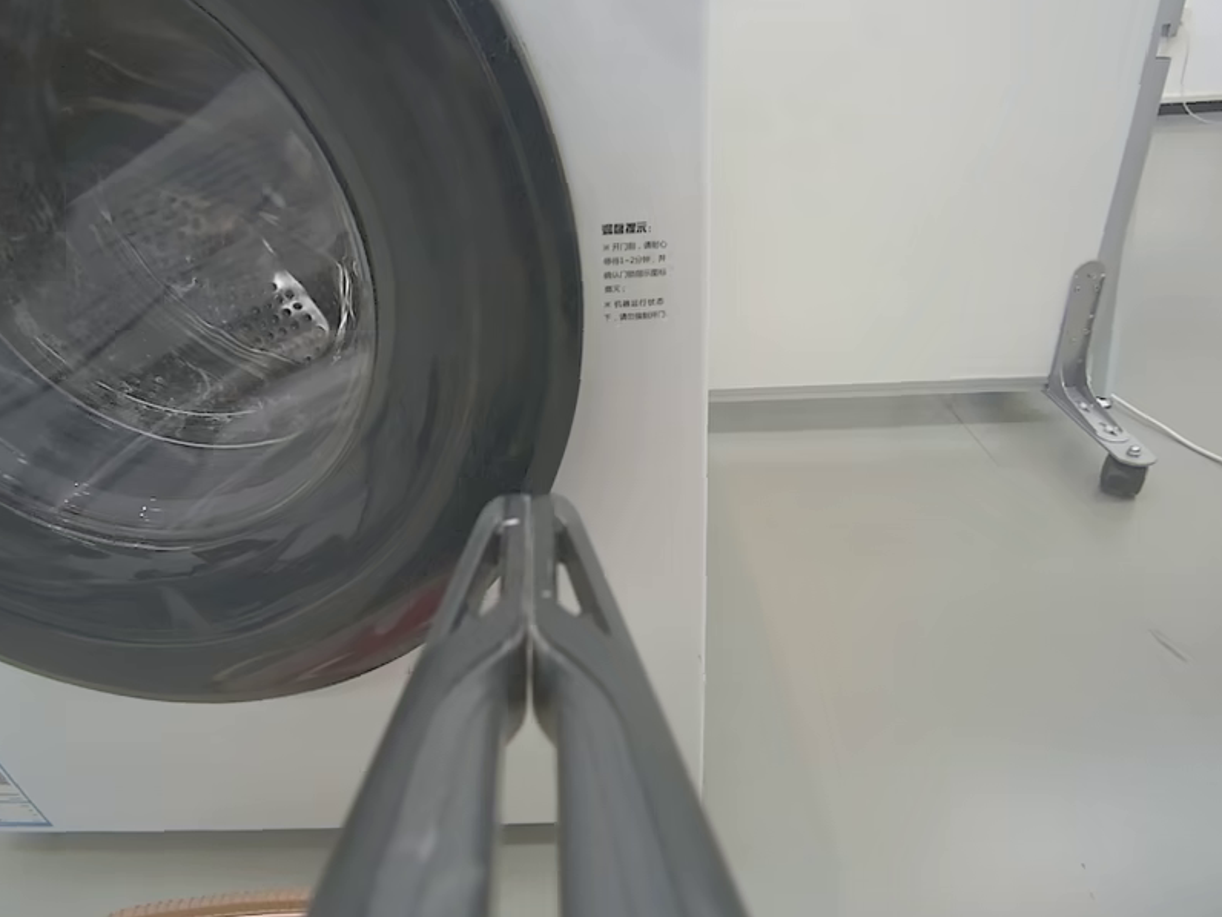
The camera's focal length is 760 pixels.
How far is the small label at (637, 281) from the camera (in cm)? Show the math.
Real span ~ 4.6 cm
Endpoints: (637, 221), (637, 323)
Span in pixels = 323 - 221 = 102 px
Depth = focal length * real span / span in pixels = 760 * 4.6 / 102 = 34.3 cm
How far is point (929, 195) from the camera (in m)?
0.878
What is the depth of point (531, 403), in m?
0.347
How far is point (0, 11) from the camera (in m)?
0.319
